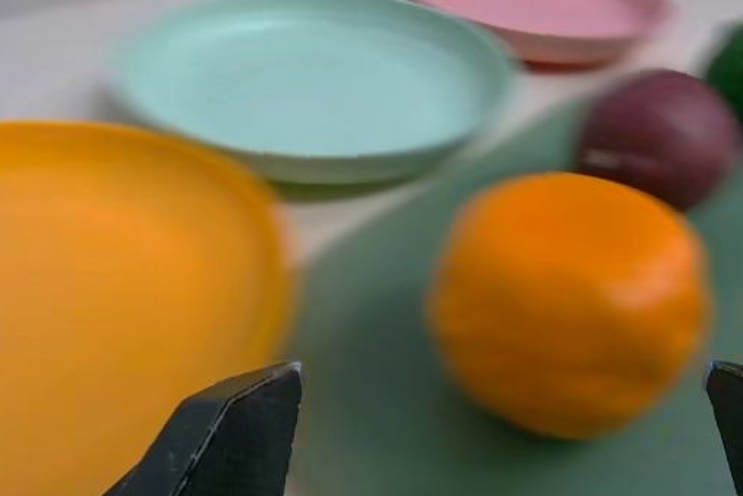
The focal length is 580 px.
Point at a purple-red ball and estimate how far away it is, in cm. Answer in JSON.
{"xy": [664, 136], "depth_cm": 20.4}
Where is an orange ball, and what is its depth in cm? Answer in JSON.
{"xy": [571, 300], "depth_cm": 13.4}
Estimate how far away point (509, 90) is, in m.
0.293
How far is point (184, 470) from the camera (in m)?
0.064
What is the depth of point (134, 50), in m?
0.286
